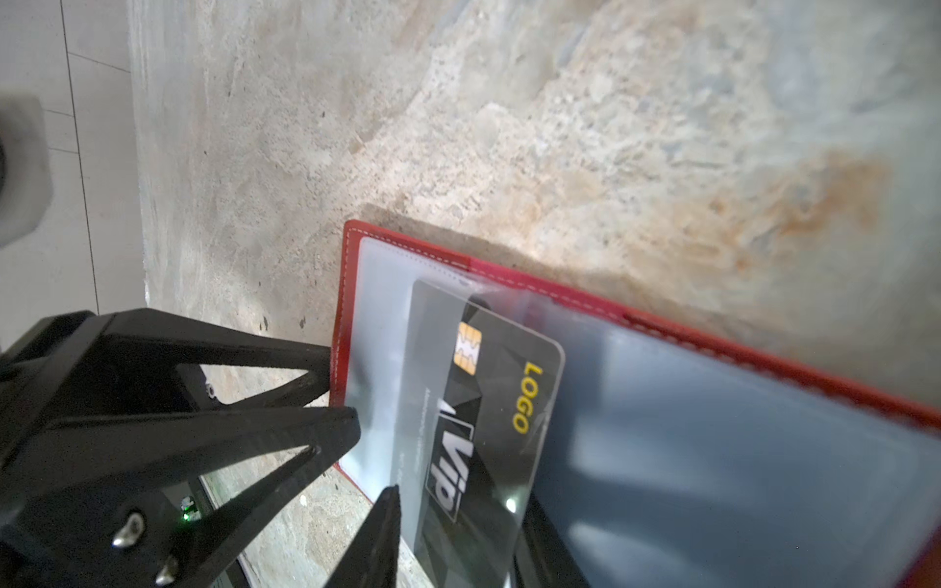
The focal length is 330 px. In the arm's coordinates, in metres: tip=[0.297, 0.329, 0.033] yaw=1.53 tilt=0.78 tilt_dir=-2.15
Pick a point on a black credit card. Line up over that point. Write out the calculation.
Black credit card: at (489, 397)
Going straight down, the gripper lands at: (450, 506)
Gap right in the picture ≈ 0.013 m
Gap up in the picture ≈ 0.033 m
Picture right, in the arm's axes = (cos(yaw), sin(yaw)) = (cos(1.53), sin(1.53)) = (0.041, 0.999)
Picture up, in the arm's axes = (-sin(yaw), cos(yaw)) = (-0.999, 0.041)
Move = gap right × picture right + gap up × picture up = 0.013 × (0.041, 0.999) + 0.033 × (-0.999, 0.041) = (-0.032, 0.014) m
Goal = tip + move = (0.297, 0.329) + (-0.032, 0.014) = (0.265, 0.343) m
Length of the move = √((-0.032)² + 0.014²) = 0.035 m
Already lined up (within 0.02 m)? 0.035 ≥ 0.02, so no
